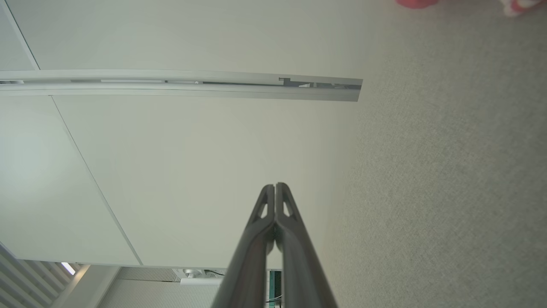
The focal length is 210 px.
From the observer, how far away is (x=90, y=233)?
1.039 metres

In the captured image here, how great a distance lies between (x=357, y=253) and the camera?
0.335 metres

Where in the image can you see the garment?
(416, 3)

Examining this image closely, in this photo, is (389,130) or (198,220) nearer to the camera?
(389,130)

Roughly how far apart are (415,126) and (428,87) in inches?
1.47

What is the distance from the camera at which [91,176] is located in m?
0.862

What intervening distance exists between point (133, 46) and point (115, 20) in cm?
7.5

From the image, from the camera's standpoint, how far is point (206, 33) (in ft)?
1.943

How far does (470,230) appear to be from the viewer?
0.145 metres

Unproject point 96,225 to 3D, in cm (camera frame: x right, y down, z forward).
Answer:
(-85.9, 27.0, 100.8)

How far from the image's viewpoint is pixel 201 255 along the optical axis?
45.35 inches

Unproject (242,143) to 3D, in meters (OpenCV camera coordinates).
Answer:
(-0.109, -0.099, 0.771)

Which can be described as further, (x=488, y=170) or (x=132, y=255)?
(x=132, y=255)

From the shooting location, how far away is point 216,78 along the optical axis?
0.661m

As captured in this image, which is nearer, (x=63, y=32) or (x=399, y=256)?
(x=399, y=256)

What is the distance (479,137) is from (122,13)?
2.694 feet

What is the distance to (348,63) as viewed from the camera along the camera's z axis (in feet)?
2.027

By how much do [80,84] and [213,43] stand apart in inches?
18.59
